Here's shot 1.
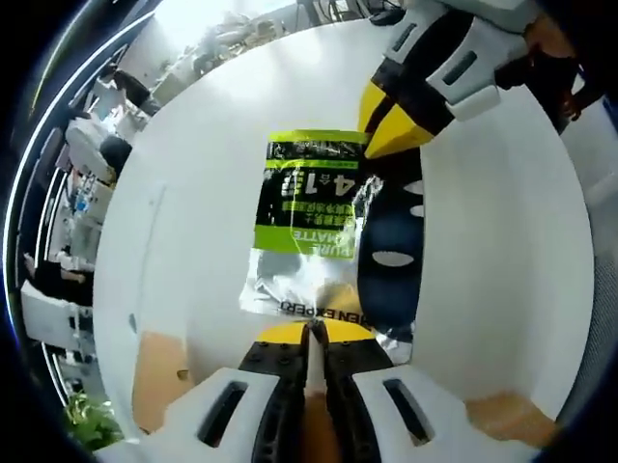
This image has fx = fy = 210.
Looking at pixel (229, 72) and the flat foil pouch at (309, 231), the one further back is pixel (229, 72).
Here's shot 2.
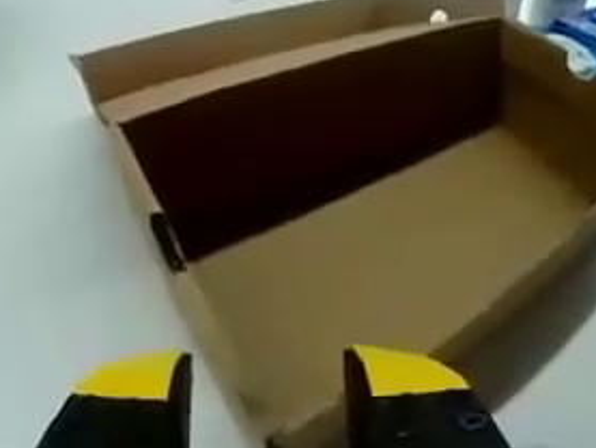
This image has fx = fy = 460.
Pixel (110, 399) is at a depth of 3 inches.
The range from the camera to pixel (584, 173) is 11 inches.
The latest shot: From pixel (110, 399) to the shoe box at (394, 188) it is 9 inches.
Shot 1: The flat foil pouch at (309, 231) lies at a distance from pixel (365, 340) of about 3 inches.
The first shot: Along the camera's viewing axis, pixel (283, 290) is 5 inches out.
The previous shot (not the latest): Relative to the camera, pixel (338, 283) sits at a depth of 5 inches.
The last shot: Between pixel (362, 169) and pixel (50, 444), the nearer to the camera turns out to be pixel (50, 444).
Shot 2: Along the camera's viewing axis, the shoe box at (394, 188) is 12 inches out.
